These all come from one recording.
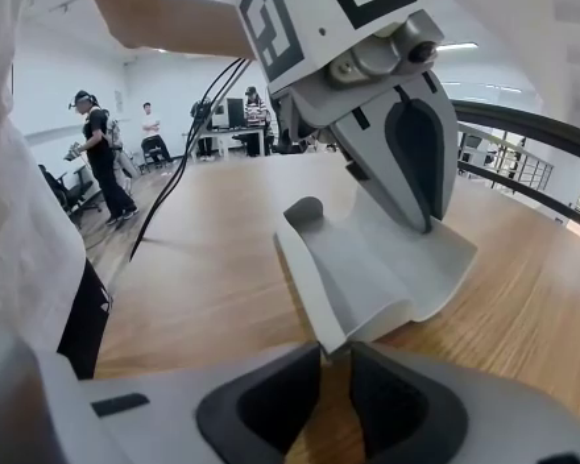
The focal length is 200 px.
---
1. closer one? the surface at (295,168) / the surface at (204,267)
The surface at (204,267).
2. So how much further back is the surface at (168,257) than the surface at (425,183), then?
0.091 meters.
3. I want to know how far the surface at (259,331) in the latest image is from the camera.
0.128 meters.
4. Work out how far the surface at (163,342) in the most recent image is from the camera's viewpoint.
0.125 meters.
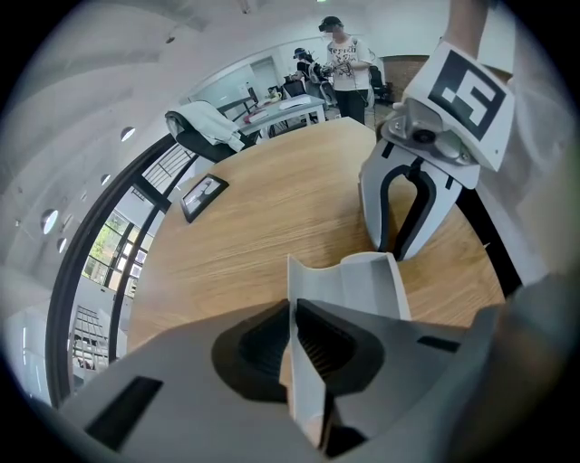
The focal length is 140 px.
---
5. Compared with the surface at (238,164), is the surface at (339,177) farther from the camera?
No.
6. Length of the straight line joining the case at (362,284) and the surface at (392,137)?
0.153 meters.
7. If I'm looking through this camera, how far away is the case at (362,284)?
0.140 meters.
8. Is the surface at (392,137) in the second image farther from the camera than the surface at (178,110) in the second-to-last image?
No.
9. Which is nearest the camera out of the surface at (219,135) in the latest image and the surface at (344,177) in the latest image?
The surface at (344,177) in the latest image.
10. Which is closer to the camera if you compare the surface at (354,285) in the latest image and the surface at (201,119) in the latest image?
The surface at (354,285) in the latest image.
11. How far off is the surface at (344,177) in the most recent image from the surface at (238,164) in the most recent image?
0.361 meters.
